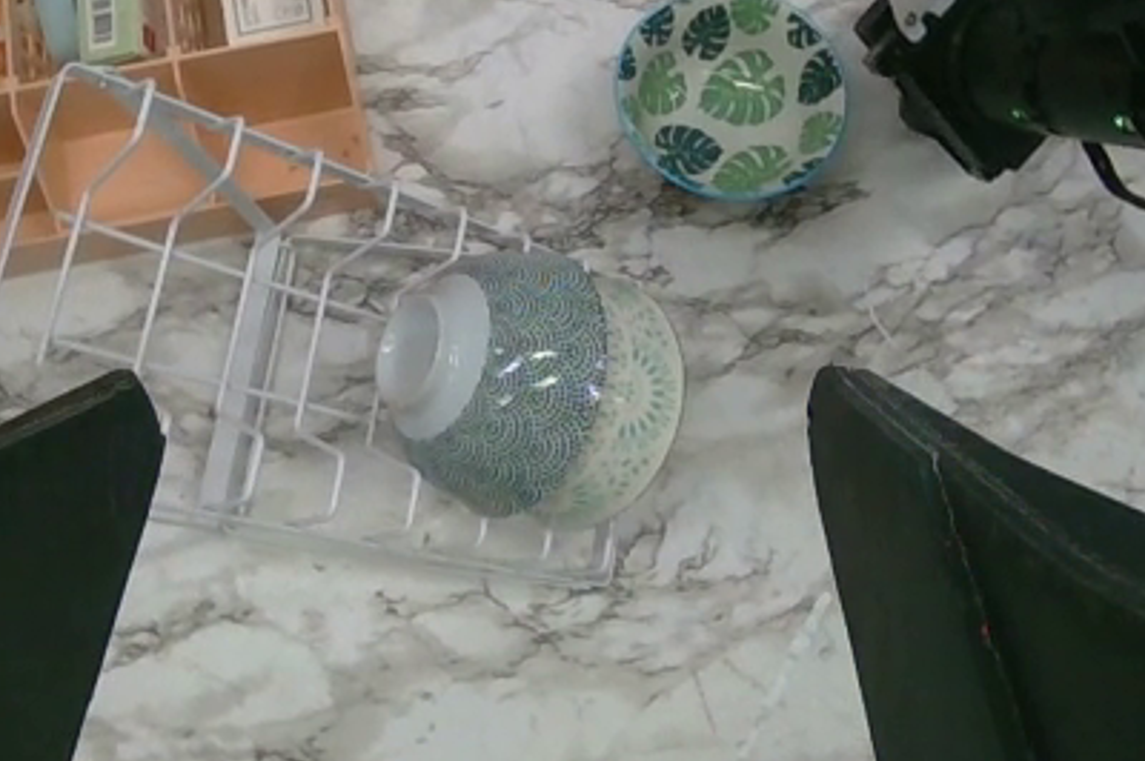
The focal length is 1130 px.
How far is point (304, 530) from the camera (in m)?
0.561
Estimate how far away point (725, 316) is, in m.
0.604
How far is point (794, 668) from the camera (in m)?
0.548
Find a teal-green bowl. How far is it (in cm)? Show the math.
Position in the image: (728, 78)
Opposite edges: (616, 94), (845, 94)
Size in pixels = 845 − 616 = 229 px
Real size ≈ 12.1 cm
Depth = focal length × real size / size in pixels = 1130 × 12.1 / 229 = 59.7 cm
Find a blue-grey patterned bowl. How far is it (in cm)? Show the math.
Position in the image: (490, 350)
Opposite edges: (490, 256), (490, 516)
Size in pixels = 516 − 256 = 260 px
Real size ≈ 10.6 cm
Depth = focal length × real size / size in pixels = 1130 × 10.6 / 260 = 46.1 cm
